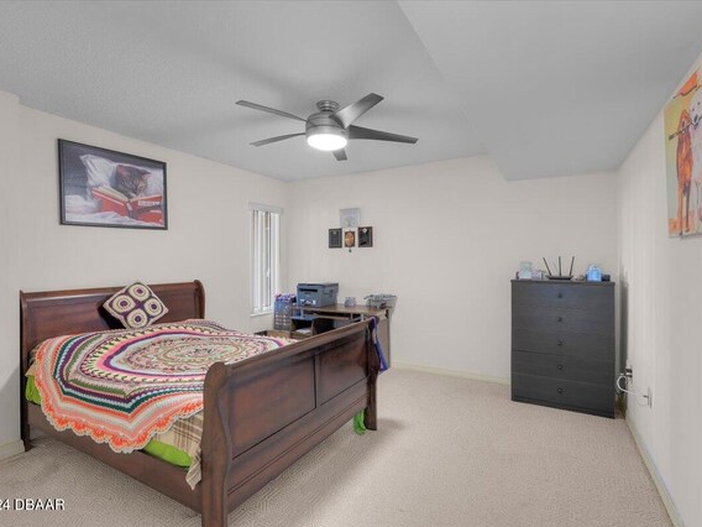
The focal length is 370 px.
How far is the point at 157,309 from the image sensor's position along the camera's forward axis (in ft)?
11.3

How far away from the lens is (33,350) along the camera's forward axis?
2746 millimetres

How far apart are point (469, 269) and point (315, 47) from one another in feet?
9.65

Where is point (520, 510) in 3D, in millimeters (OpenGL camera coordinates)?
(925, -1341, -1963)

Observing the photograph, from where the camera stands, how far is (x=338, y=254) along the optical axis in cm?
511

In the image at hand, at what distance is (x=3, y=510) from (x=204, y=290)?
2373mm

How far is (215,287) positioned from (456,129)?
10.3 ft

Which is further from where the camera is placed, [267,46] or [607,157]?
[607,157]

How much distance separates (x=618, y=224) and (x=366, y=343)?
8.83 feet

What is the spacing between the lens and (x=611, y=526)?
183 centimetres

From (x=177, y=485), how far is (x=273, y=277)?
3.69m

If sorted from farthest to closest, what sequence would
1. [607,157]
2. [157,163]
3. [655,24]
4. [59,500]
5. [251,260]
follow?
[251,260], [157,163], [607,157], [59,500], [655,24]

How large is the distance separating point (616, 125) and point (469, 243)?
1950 millimetres

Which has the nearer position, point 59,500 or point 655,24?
point 655,24

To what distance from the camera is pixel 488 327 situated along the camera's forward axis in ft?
13.3

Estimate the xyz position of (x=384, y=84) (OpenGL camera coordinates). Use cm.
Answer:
(22, 117, -240)

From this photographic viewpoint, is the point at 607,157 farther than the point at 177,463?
Yes

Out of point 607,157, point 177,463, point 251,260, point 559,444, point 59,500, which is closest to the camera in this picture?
point 177,463

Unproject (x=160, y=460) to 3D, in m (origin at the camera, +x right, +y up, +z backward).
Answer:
(-0.94, -0.97, -1.83)

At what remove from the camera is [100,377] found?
7.24 feet

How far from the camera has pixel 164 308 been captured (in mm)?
3546

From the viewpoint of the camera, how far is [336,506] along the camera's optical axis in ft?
6.67

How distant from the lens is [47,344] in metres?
2.68
